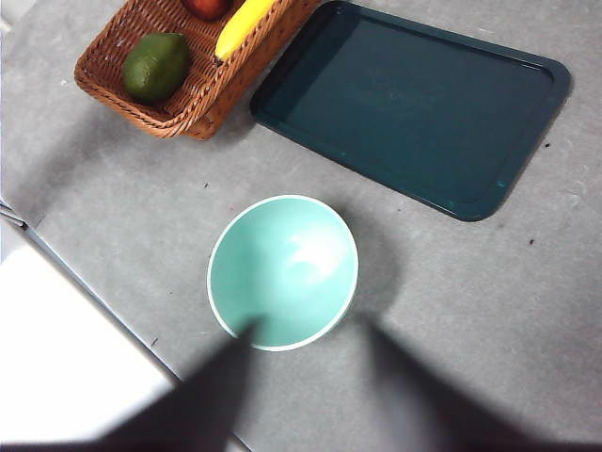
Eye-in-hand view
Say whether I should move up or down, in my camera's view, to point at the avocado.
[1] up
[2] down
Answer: [1] up
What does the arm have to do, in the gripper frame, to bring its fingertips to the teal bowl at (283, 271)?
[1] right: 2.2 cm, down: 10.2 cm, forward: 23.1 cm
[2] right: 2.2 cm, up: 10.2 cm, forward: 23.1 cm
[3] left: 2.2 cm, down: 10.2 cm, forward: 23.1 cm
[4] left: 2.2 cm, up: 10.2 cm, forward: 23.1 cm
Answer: [3] left: 2.2 cm, down: 10.2 cm, forward: 23.1 cm
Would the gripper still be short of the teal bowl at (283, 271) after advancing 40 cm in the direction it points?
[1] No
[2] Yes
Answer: [1] No
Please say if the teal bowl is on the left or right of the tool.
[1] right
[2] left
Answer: [2] left
